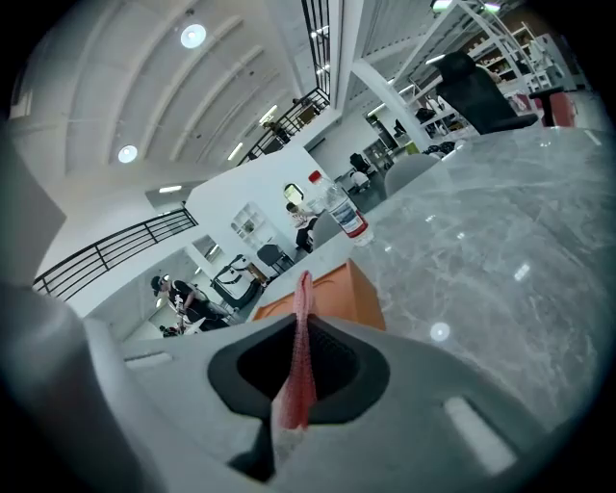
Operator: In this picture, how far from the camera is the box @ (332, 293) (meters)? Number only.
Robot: 0.20
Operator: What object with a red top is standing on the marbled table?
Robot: Bottle
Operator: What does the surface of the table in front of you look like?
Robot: It is a glossy grey surface with a marble-like pattern.
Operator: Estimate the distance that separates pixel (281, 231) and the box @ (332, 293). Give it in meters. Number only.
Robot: 3.55
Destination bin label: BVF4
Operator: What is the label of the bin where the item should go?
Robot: The item should go in the bin labelled BVF4.
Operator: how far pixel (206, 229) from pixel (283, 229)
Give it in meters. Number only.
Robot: 2.41
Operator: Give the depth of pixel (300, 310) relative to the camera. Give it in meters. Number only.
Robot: 0.10
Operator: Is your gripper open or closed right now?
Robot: It is closed on a thin piece of pinkish-red material.
